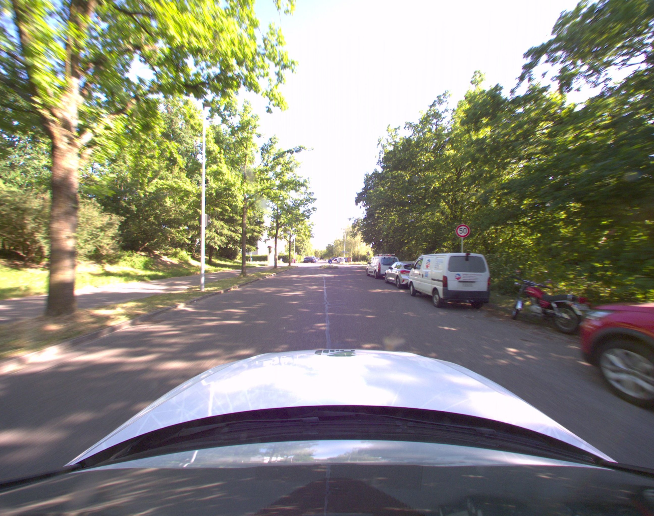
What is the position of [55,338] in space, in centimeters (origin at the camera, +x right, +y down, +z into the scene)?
(-508, 149, 449)

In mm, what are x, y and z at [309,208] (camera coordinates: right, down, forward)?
(-2824, -6075, 31666)

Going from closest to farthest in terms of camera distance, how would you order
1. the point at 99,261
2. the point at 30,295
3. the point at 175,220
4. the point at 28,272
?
the point at 30,295, the point at 28,272, the point at 99,261, the point at 175,220

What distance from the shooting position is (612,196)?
5.37 m

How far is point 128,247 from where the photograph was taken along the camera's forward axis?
62.7 ft

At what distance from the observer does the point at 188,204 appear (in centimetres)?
1790

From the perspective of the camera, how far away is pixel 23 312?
21.7 ft

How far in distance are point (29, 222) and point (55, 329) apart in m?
9.80

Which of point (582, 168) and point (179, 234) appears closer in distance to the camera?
point (582, 168)

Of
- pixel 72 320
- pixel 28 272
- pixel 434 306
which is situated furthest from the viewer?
pixel 28 272

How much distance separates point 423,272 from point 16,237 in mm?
17952

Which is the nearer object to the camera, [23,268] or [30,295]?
[30,295]

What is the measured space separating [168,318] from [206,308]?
1507mm

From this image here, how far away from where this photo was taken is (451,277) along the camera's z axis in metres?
7.49

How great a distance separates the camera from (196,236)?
77.8ft

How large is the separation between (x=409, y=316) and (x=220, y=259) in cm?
3986

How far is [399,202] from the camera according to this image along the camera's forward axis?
17.7 metres

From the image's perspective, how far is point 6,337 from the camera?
14.4ft

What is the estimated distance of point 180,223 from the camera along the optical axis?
1855 centimetres

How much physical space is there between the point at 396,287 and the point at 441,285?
5675 mm

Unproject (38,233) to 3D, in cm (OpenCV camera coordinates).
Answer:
(-1336, -104, 1117)

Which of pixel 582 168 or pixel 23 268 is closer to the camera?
pixel 582 168

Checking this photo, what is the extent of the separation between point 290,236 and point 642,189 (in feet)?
132
